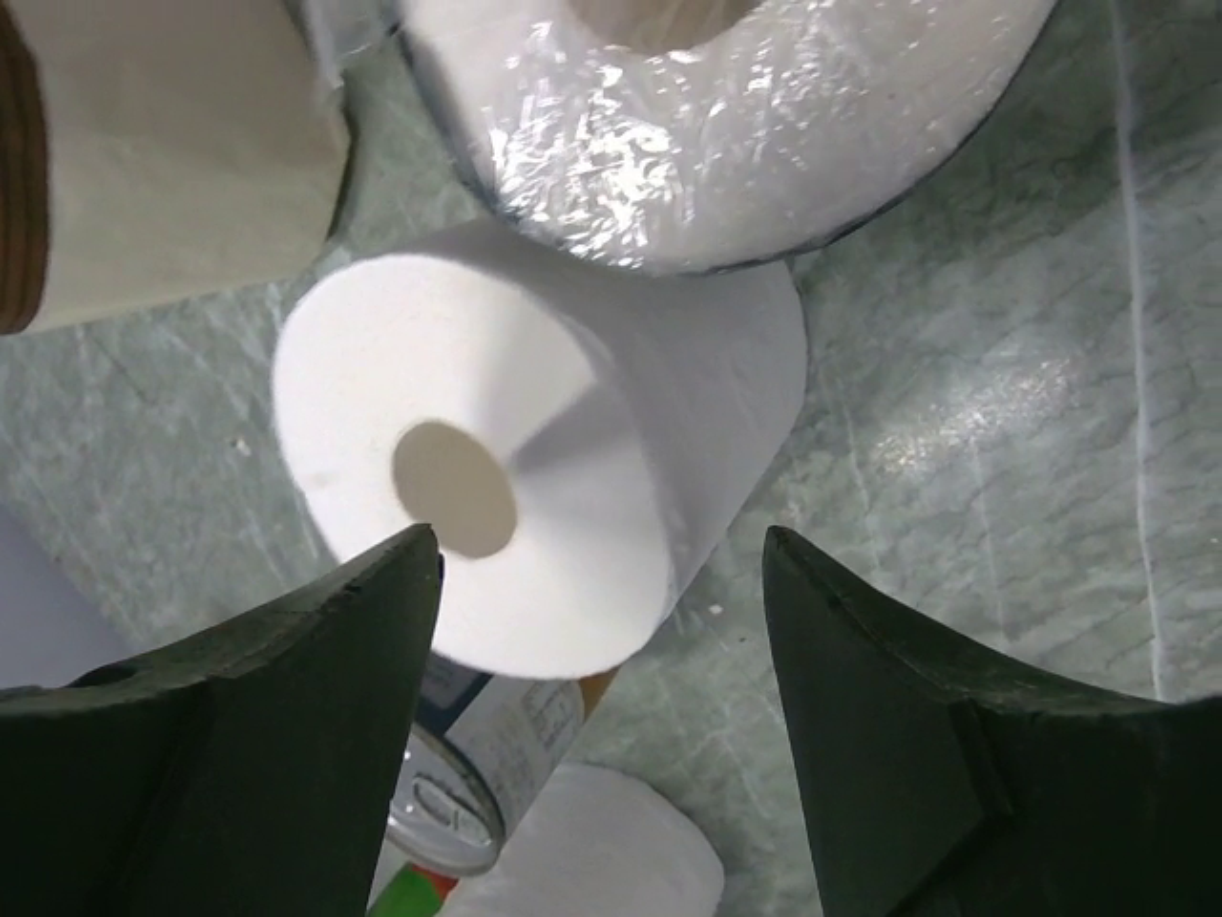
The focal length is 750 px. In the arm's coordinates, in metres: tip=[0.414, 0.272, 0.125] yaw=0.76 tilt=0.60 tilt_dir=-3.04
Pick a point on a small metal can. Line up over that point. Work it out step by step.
Small metal can: at (489, 740)
Spot straight below the gripper: (609, 536)
Error right in the image ≈ -0.047 m
Error up in the image ≈ -0.096 m
Image right, in the arm's axes = (cos(yaw), sin(yaw)) = (cos(0.76), sin(0.76)) = (0.725, 0.689)
Image up, in the arm's axes = (-sin(yaw), cos(yaw)) = (-0.689, 0.725)
Move = error right × image right + error up × image up = -0.047 × (0.725, 0.689) + (-0.096) × (-0.689, 0.725) = (0.032, -0.102) m
Goal = tip + move = (0.414, 0.272) + (0.032, -0.102) = (0.446, 0.170) m
Distance to move = √(0.032² + (-0.102)²) = 0.107 m
Lined up before moving (within 0.02 m)? 0.107 ≥ 0.02, so no
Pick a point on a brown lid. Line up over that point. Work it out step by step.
Brown lid: at (35, 224)
Spot straight below the gripper: (609, 536)
Error right in the image ≈ -0.164 m
Error up in the image ≈ 0.048 m
Image right, in the arm's axes = (cos(yaw), sin(yaw)) = (cos(0.76), sin(0.76)) = (0.725, 0.689)
Image up, in the arm's axes = (-sin(yaw), cos(yaw)) = (-0.689, 0.725)
Move = error right × image right + error up × image up = -0.164 × (0.725, 0.689) + 0.048 × (-0.689, 0.725) = (-0.152, -0.078) m
Goal = tip + move = (0.414, 0.272) + (-0.152, -0.078) = (0.262, 0.194) m
Distance to move = √((-0.152)² + (-0.078)²) = 0.171 m
Lined up before moving (within 0.02 m)? 0.171 ≥ 0.02, so no
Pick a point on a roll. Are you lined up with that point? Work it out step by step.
Roll: at (579, 419)
Spot straight below the gripper: (609, 536)
Error right in the image ≈ -0.006 m
Error up in the image ≈ 0.026 m
Image right, in the arm's axes = (cos(yaw), sin(yaw)) = (cos(0.76), sin(0.76)) = (0.725, 0.689)
Image up, in the arm's axes = (-sin(yaw), cos(yaw)) = (-0.689, 0.725)
Move = error right × image right + error up × image up = -0.006 × (0.725, 0.689) + 0.026 × (-0.689, 0.725) = (-0.022, 0.015) m
Goal = tip + move = (0.414, 0.272) + (-0.022, 0.015) = (0.392, 0.287) m
Distance to move = √((-0.022)² + 0.015²) = 0.027 m
Lined up (within 0.02 m)? 0.027 ≥ 0.02, so no
